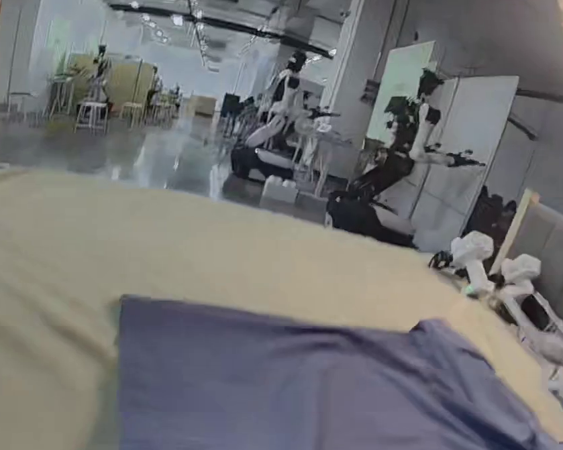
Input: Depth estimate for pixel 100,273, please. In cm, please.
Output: I'd estimate 49.0 centimetres.
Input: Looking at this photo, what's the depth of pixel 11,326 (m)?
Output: 0.322 metres.
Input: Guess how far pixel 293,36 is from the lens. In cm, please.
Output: The camera is 712.7 centimetres from pixel 293,36.
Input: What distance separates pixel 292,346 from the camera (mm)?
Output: About 459 millimetres from the camera.
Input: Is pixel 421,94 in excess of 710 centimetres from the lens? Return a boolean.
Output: False
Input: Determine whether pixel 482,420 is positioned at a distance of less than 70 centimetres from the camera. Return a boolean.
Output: True
